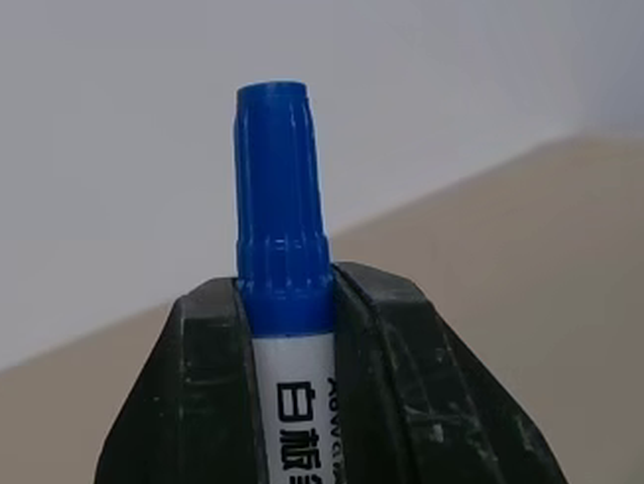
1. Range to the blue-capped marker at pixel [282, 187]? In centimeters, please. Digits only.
9.7
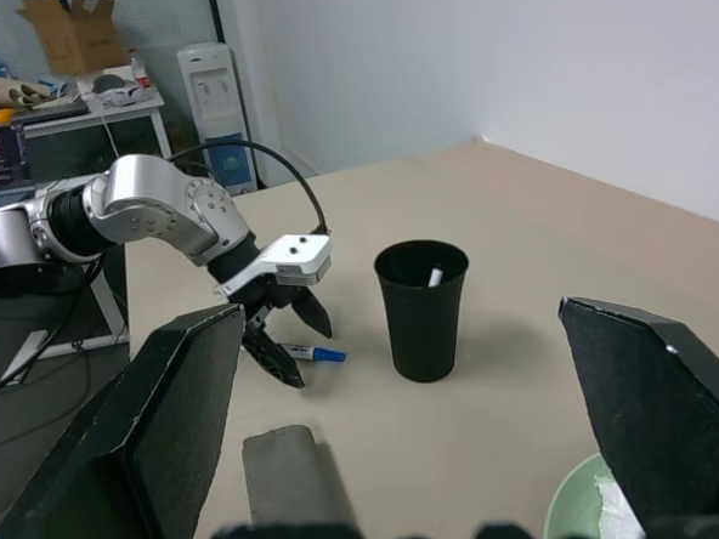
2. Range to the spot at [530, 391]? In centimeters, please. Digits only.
41.8
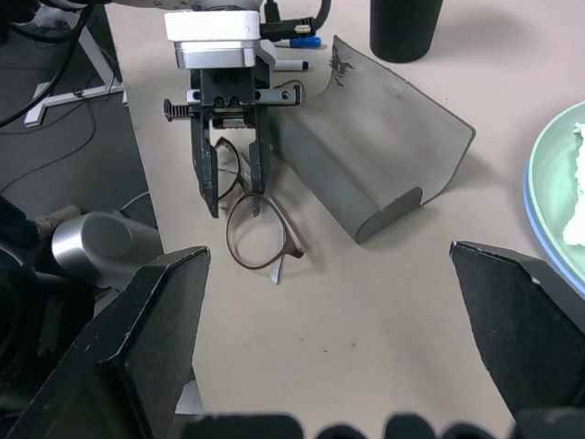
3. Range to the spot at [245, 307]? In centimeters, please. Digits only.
23.5
